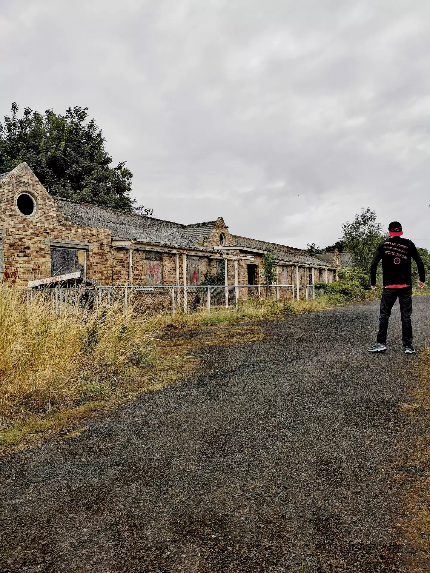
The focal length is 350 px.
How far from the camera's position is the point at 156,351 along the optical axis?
7027mm

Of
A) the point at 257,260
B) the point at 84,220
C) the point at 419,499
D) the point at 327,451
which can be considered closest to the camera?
the point at 419,499

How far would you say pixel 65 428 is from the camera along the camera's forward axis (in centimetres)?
331

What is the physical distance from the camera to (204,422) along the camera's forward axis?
327 cm

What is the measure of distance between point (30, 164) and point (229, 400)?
27.4m

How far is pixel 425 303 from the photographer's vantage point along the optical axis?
731 inches

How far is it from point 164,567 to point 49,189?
27.7m

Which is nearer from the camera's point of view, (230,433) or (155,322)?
(230,433)

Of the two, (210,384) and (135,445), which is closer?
(135,445)

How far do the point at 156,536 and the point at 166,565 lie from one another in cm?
22

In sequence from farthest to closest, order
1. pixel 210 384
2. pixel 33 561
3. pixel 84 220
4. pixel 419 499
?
pixel 84 220 → pixel 210 384 → pixel 419 499 → pixel 33 561

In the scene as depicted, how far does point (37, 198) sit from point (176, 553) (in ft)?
37.9

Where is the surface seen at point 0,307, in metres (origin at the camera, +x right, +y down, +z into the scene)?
(-2.69, 0.26, 4.36)

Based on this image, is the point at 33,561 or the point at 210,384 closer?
the point at 33,561

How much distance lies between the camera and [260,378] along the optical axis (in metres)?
4.73

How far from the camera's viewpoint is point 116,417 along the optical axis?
3531mm

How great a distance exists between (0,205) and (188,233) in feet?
45.4

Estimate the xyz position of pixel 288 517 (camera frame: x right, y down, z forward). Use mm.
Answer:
(392, 1238, 1866)

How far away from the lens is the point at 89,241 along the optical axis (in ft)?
41.7

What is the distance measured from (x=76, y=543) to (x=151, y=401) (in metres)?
2.26

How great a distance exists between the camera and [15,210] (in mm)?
10508

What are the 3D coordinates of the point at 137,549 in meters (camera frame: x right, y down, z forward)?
(-0.37, 1.27, 1.69)

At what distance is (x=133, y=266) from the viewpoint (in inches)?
565
